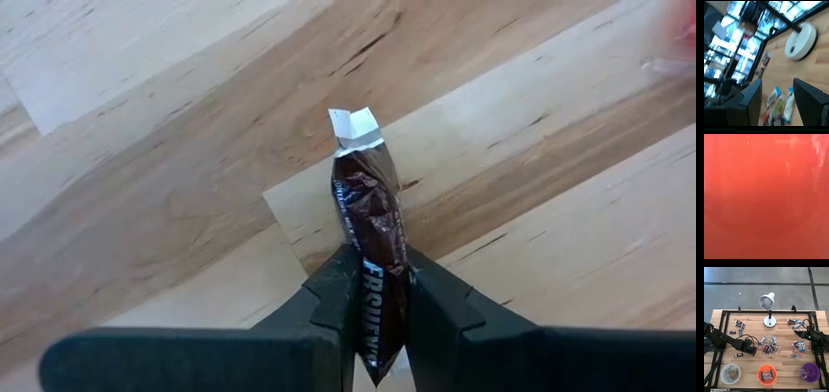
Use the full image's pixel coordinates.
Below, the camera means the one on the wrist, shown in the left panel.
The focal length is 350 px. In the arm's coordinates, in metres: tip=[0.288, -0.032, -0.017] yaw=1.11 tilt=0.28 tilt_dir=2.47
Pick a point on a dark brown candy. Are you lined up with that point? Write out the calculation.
Dark brown candy: at (368, 207)
Where the gripper would land: (383, 260)
Error right in the picture ≈ -0.007 m
Error up in the picture ≈ 0.019 m
Picture right, in the arm's axes = (cos(yaw), sin(yaw)) = (cos(1.11), sin(1.11)) = (0.445, 0.896)
Picture up, in the arm's axes = (-sin(yaw), cos(yaw)) = (-0.896, 0.445)
Move = error right × picture right + error up × picture up = -0.007 × (0.445, 0.896) + 0.019 × (-0.896, 0.445) = (-0.020, 0.002) m
Target = tip + move = (0.288, -0.032) + (-0.020, 0.002) = (0.268, -0.030) m
Length of the move = √((-0.020)² + 0.002²) = 0.02010 m
Lined up (within 0.02 m)? 0.02010 ≥ 0.02, so no
